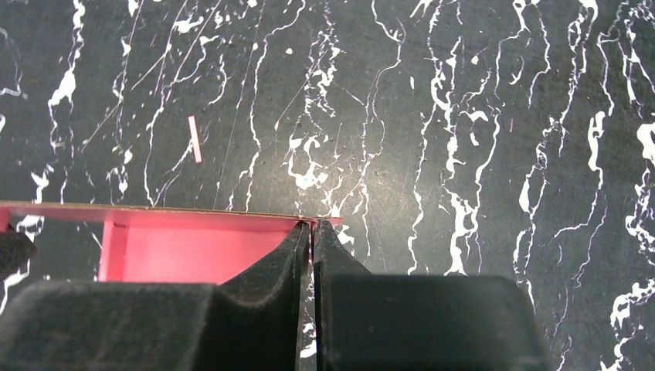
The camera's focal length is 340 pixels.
* **estimated depth of the spot at pixel (74, 35) (cm):** 24.9
* **estimated depth of the spot at pixel (326, 191) (cm):** 26.1
* **estimated depth of the spot at pixel (533, 91) (cm):** 28.4
* **estimated depth of the spot at pixel (140, 331) (cm):** 3.0
